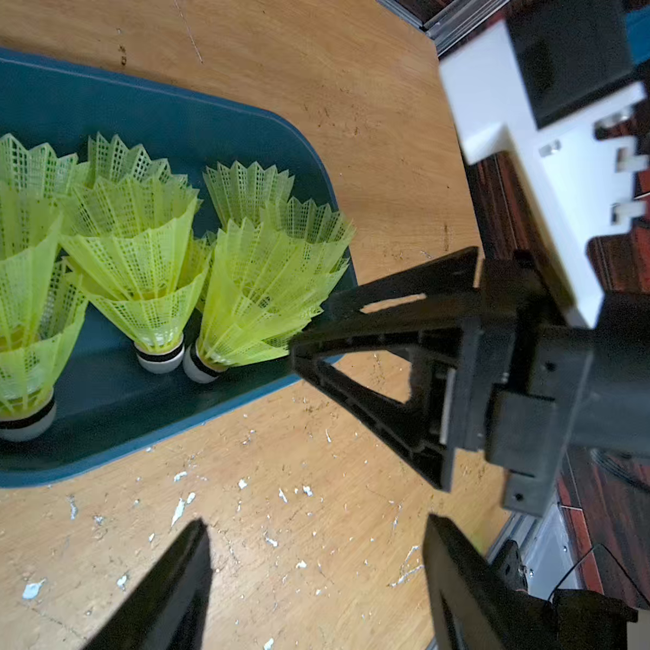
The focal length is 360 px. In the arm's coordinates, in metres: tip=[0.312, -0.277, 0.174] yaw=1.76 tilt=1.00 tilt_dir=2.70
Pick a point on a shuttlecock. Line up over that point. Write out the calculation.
Shuttlecock: pixel (5, 380)
Where the gripper would land: (116, 481)
Gap right in the picture ~ -0.062 m
Gap up in the picture ~ 0.042 m
Picture right, in the arm's axes = (cos(yaw), sin(yaw)) = (cos(1.76), sin(1.76)) = (-0.188, 0.982)
Picture up, in the arm's axes = (-sin(yaw), cos(yaw)) = (-0.982, -0.188)
Move = gap right * picture right + gap up * picture up = -0.062 * (-0.188, 0.982) + 0.042 * (-0.982, -0.188) = (-0.030, -0.069) m
New position = tip + move = (0.312, -0.277) + (-0.030, -0.069) = (0.282, -0.346) m
Distance to move = sqrt((-0.030)**2 + (-0.069)**2) = 0.075 m
Lined up to begin with (within 0.02 m)? 0.075 >= 0.02, so no
